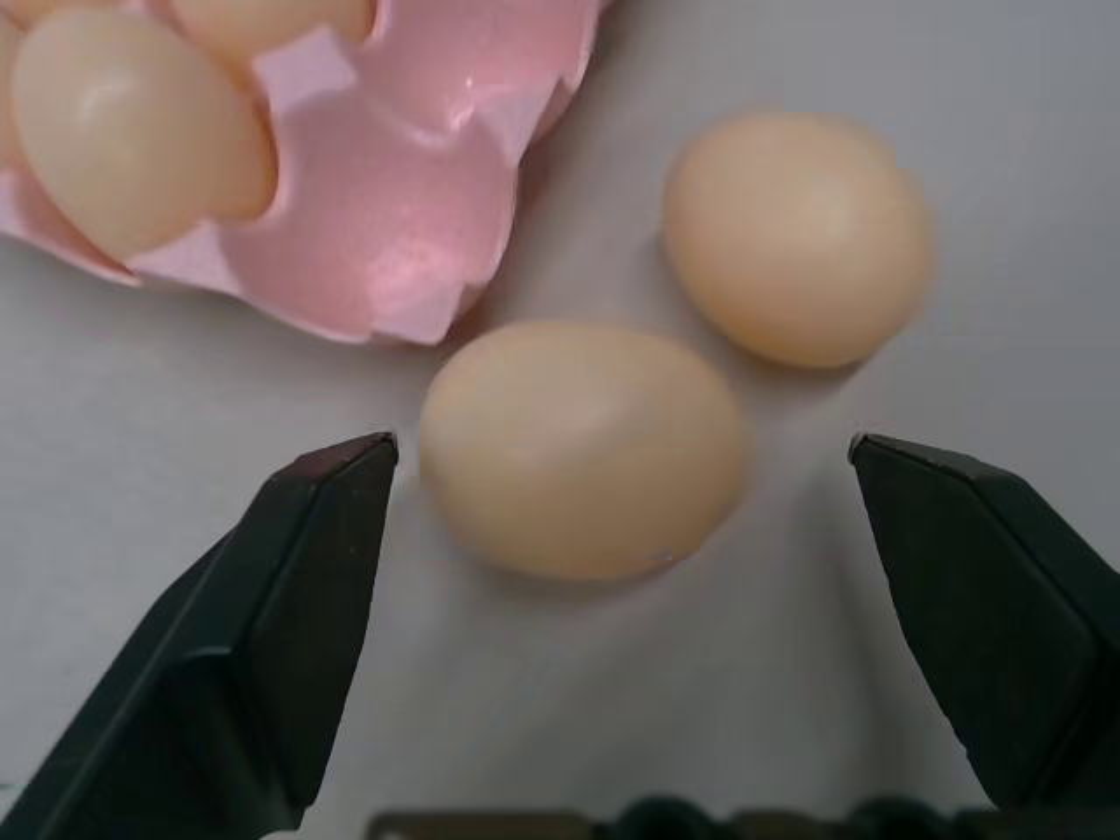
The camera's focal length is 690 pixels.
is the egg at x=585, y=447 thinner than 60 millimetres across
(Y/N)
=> Y
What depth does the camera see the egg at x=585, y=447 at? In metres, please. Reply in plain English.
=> Relative to the camera, the egg at x=585, y=447 sits at a depth of 0.085 metres.
